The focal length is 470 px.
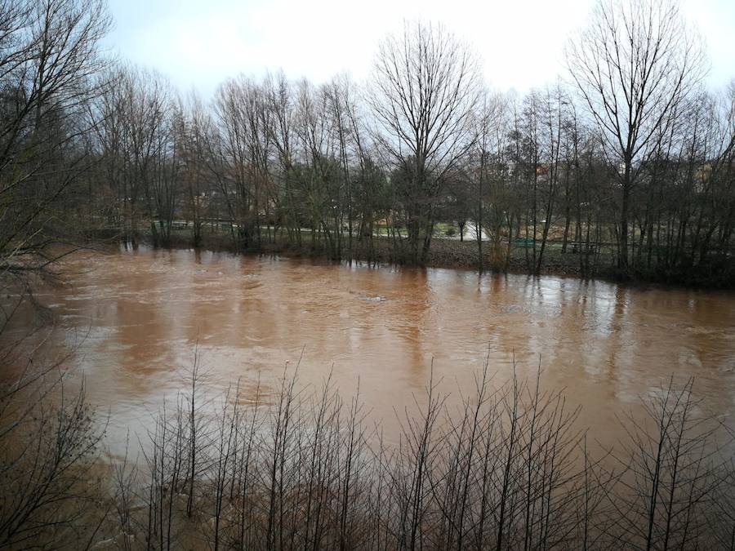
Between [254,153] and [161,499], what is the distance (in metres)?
32.6

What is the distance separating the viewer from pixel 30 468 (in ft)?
19.8

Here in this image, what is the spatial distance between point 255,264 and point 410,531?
2600cm

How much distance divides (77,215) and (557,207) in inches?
894

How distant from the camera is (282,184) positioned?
112ft

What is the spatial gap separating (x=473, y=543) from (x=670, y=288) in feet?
70.7

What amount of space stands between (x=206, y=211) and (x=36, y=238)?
2702cm

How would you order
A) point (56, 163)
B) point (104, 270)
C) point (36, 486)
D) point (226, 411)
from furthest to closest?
point (104, 270) > point (56, 163) > point (226, 411) > point (36, 486)

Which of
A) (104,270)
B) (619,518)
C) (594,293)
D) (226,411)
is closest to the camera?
(619,518)

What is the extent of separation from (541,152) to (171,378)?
22626 millimetres

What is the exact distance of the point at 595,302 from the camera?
19125 mm

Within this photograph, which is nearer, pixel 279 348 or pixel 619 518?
pixel 619 518

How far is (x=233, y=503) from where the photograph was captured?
16.7 feet

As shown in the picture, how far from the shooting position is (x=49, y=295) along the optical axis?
18953 millimetres

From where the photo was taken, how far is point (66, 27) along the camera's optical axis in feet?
36.6

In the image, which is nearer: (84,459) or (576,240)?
(84,459)

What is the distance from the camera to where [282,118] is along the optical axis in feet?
109

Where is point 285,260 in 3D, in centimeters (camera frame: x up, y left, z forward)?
(100, 556, 3181)

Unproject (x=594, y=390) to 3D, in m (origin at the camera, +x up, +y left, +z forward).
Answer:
(-2.50, -4.95, 10.21)

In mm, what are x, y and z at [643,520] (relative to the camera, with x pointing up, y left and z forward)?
(-2993, -3367, 5734)

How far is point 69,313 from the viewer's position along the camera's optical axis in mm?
16359

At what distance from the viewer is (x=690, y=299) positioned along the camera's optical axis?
19391 millimetres

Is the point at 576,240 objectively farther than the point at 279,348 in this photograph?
Yes
